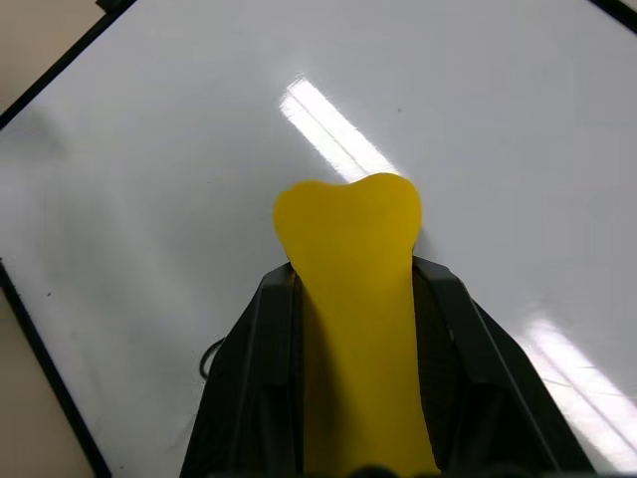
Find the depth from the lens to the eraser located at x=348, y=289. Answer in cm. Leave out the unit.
8.5

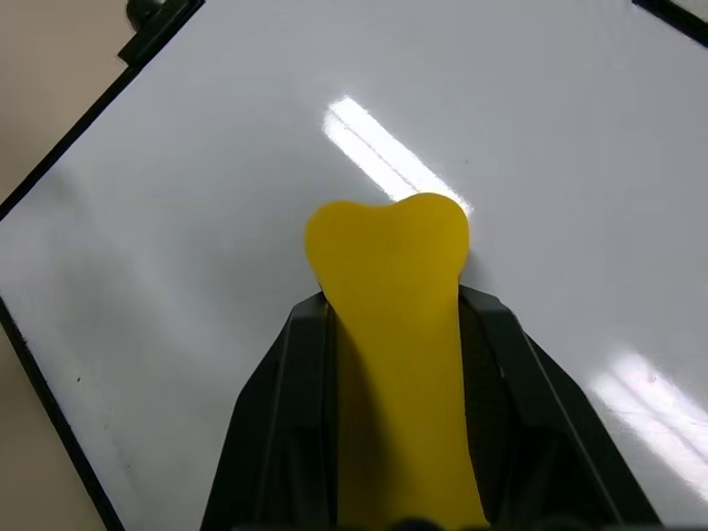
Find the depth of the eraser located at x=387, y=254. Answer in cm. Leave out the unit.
8.9

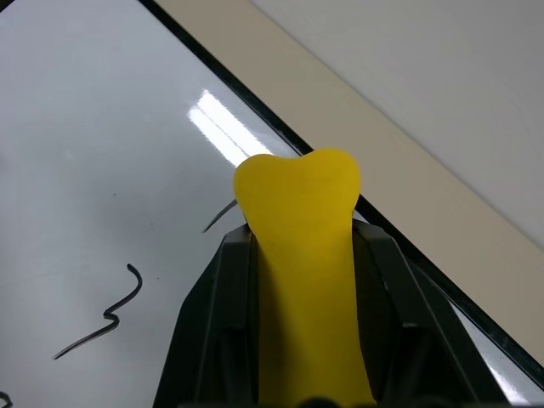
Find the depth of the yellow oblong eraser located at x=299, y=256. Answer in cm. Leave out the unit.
8.5

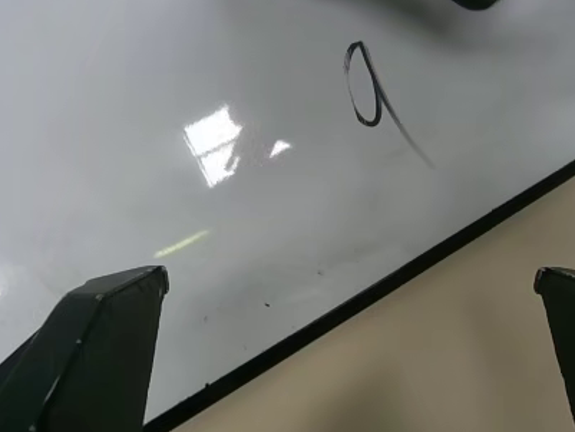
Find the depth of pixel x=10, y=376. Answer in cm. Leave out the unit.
6.4

